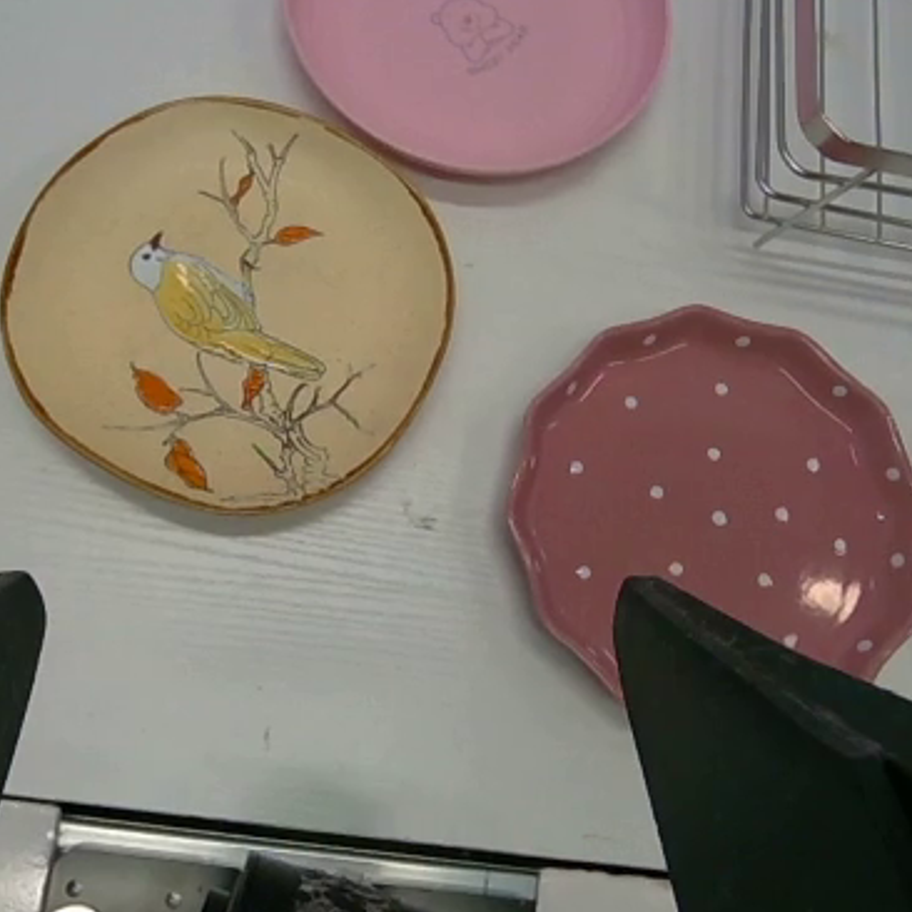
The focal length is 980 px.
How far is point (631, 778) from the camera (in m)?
0.426
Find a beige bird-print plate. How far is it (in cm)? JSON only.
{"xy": [228, 285], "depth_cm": 45.2}
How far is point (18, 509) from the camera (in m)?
0.429
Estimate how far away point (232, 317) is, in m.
0.449
